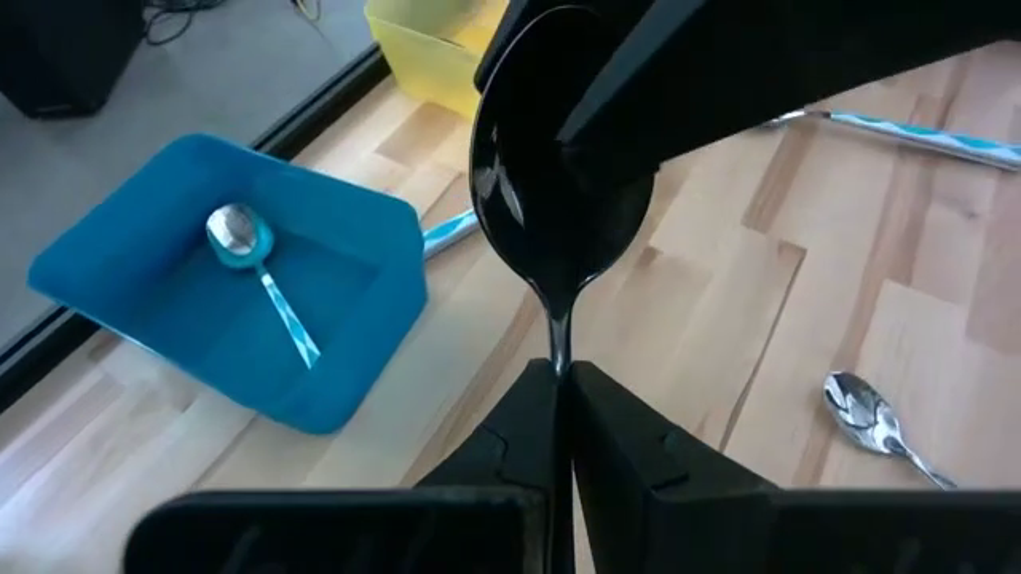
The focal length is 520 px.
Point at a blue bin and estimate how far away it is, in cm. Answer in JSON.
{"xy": [133, 270], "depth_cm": 31.8}
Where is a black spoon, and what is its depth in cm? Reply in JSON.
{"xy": [559, 225], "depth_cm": 10.7}
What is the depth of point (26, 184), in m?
1.709
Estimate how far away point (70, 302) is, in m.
0.280
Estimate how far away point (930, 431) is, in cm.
25.2
